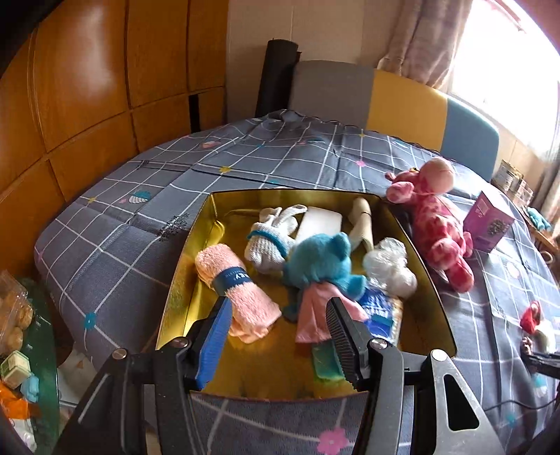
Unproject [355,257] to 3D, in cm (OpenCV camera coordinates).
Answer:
(10.8, 1.9, 28.5)

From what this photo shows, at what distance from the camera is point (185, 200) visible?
38.1cm

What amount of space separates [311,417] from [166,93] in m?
1.143

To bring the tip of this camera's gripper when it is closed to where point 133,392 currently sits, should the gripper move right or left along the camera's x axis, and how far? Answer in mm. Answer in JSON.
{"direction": "left", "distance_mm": 52}

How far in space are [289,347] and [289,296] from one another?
0.062m

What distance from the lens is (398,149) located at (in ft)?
2.046

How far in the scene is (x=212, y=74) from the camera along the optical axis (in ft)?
3.003

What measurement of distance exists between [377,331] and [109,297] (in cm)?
33.0

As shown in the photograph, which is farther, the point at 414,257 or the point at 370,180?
the point at 370,180

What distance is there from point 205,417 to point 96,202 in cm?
52.1

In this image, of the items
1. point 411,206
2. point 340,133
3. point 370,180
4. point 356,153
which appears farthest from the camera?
point 340,133

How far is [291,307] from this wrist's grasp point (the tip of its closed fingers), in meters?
0.104

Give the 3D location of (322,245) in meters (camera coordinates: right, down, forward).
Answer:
(0.043, 0.001, 0.208)

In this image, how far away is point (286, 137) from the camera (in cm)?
67.1

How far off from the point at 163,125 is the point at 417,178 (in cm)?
99.8

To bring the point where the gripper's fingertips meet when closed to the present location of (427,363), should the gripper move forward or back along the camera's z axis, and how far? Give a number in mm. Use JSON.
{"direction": "back", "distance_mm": 71}

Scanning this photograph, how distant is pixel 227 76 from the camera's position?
1.042m

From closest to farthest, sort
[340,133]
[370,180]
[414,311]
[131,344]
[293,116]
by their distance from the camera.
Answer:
[131,344], [414,311], [370,180], [340,133], [293,116]

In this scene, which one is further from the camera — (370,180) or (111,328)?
(370,180)

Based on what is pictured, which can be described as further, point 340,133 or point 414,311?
point 340,133

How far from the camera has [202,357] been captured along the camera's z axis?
70mm

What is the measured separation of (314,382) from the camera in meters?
0.173

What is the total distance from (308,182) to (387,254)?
0.830 feet

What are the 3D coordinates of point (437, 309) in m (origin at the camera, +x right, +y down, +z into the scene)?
(0.170, 0.070, 0.175)

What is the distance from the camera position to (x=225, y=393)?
16.2 cm

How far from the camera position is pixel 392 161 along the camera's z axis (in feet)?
1.860

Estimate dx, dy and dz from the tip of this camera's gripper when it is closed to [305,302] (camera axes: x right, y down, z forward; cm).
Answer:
(2.7, 2.3, 7.3)
